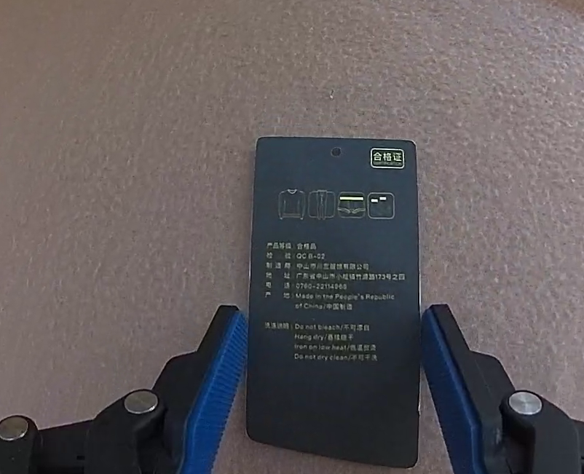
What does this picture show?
A dark clothing tag printed with Chinese and English text lies on a plain pinkish-brown surface between two black and blue gripper fingers.
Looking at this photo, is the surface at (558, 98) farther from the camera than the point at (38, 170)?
no
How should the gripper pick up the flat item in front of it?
Close the fingers gently on its two side edges so that it doesn't bend.
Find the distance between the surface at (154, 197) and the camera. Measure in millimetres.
143 mm
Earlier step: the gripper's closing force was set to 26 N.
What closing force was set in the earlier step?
26 N
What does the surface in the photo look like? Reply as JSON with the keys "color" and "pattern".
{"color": "pinkish brown", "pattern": "plain"}
